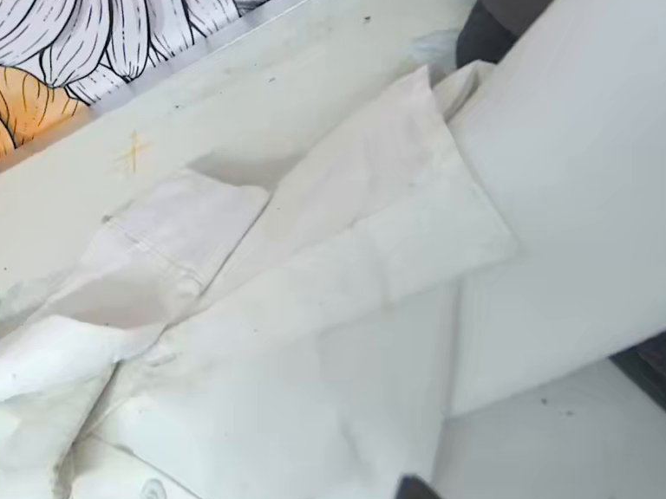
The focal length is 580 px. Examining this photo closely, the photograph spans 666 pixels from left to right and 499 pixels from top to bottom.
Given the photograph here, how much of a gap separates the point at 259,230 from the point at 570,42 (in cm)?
13.2

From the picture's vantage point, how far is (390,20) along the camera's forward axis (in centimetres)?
35.2

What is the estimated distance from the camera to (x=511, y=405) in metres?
0.263

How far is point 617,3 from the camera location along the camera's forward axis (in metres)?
0.192

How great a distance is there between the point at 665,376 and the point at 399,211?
88 millimetres

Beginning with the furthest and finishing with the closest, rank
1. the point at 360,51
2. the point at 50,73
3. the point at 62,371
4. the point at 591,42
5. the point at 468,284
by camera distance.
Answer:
the point at 50,73
the point at 360,51
the point at 62,371
the point at 468,284
the point at 591,42

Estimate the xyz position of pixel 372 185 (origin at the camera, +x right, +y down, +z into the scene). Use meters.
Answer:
(0.012, -0.022, 0.232)

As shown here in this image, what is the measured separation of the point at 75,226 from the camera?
386 millimetres

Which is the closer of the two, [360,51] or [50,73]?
[360,51]

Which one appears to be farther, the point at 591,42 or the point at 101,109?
the point at 101,109

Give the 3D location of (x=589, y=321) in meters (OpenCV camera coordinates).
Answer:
(0.073, 0.019, 0.217)

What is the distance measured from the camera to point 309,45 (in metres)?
0.369

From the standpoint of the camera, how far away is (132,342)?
252 mm

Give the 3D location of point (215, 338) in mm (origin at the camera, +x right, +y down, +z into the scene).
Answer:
(-50, 35, 246)

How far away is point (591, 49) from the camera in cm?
19.6

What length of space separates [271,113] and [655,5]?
21.0 cm

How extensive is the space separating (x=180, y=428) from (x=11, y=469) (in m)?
0.077

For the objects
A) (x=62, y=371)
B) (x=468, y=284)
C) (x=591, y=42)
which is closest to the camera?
(x=591, y=42)

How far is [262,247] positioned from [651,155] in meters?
0.131

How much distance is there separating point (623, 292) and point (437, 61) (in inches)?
6.28

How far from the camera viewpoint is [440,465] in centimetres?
26.3

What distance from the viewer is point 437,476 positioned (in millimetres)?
262

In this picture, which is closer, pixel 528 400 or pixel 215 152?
pixel 528 400
